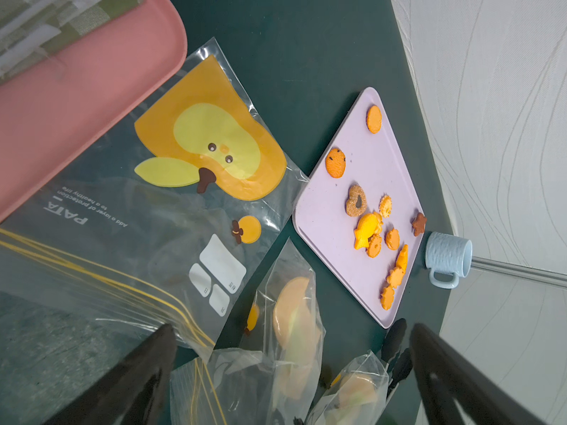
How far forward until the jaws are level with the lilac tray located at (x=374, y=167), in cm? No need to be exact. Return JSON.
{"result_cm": 35}
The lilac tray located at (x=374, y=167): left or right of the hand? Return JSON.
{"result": "right"}
